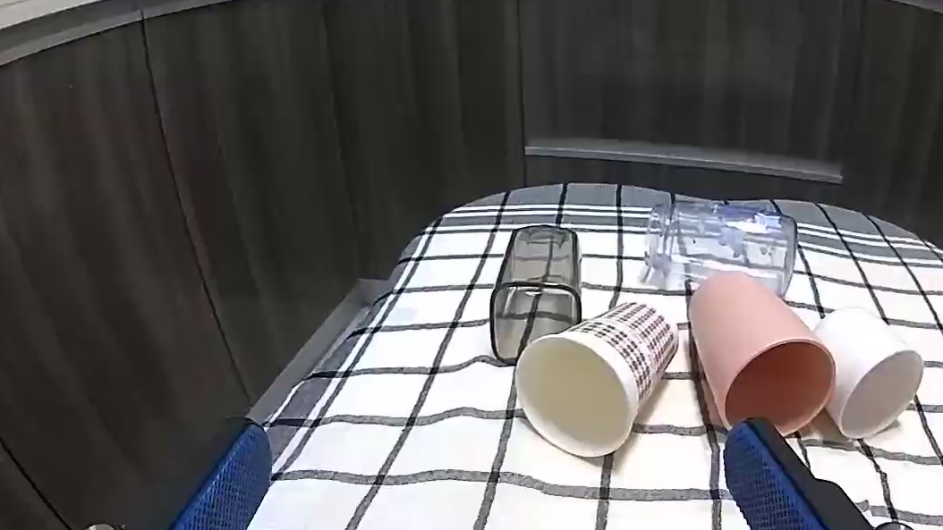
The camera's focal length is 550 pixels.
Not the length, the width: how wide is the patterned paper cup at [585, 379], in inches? about 2.6 in
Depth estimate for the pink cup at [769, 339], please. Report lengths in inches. about 10.4 in
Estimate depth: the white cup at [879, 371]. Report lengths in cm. about 25.4 cm
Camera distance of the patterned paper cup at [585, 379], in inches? about 10.9 in
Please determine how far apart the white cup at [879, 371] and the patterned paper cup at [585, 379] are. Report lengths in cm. about 17.3 cm
